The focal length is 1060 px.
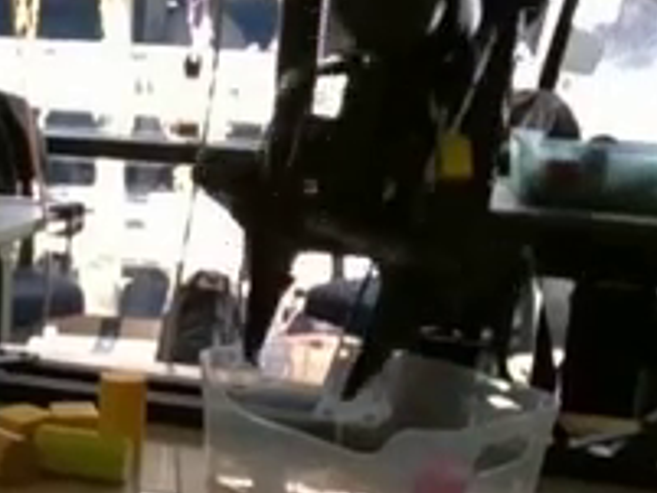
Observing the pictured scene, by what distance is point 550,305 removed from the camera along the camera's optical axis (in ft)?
3.790

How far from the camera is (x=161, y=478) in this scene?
25.92 inches

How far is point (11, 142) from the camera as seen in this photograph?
2.595 m

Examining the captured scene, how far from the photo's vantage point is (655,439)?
29.53 inches

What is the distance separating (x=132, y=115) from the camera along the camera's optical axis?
327.3cm

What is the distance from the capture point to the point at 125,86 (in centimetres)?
327.0

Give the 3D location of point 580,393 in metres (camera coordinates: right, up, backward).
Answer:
(0.256, -0.155, -1.131)

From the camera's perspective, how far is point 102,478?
632 mm

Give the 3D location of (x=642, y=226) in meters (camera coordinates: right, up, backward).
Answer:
(0.304, 0.015, -1.104)

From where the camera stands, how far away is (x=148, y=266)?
3.289m

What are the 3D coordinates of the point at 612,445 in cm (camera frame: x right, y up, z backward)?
(19.4, -13.9, -75.2)

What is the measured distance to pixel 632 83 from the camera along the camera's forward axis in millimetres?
3350
